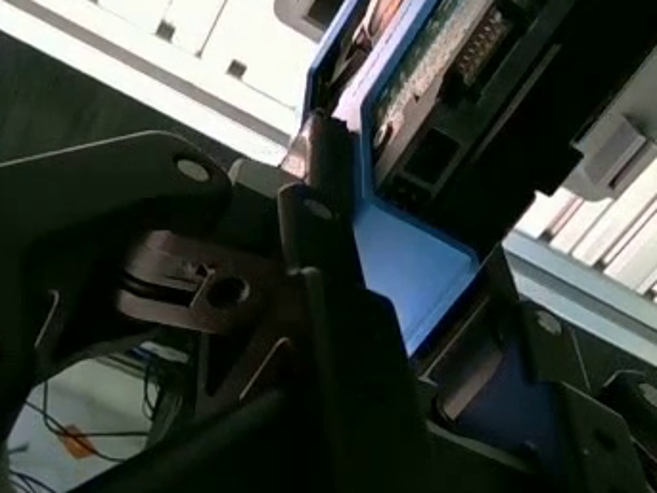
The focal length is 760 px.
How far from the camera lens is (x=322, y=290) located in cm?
9.3

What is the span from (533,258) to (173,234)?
0.37 meters

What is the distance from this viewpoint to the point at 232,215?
0.11 meters

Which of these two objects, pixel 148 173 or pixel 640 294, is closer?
pixel 148 173

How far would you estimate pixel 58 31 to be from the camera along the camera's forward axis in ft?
1.27

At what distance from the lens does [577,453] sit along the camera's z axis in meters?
0.09

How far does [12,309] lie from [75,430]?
151.5cm

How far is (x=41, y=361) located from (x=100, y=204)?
0.02m

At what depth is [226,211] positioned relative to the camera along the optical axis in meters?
0.11

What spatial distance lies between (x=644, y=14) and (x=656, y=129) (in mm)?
308

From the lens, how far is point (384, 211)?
127mm

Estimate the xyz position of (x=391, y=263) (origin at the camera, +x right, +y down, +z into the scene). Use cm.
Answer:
(1.1, 0.3, 13.2)

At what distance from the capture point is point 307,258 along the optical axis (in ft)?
0.34

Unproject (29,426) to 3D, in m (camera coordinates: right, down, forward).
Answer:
(-0.581, 0.351, 1.473)

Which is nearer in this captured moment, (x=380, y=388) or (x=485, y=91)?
(x=380, y=388)

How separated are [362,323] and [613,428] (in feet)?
0.12

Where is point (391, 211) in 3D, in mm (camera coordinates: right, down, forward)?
(11, -6, 128)

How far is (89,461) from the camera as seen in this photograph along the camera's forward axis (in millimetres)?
1519

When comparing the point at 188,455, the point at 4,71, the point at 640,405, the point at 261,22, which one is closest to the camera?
the point at 188,455

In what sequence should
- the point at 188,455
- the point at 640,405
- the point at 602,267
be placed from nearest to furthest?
the point at 188,455 → the point at 640,405 → the point at 602,267

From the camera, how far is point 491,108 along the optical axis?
123mm

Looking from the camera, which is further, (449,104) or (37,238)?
(449,104)
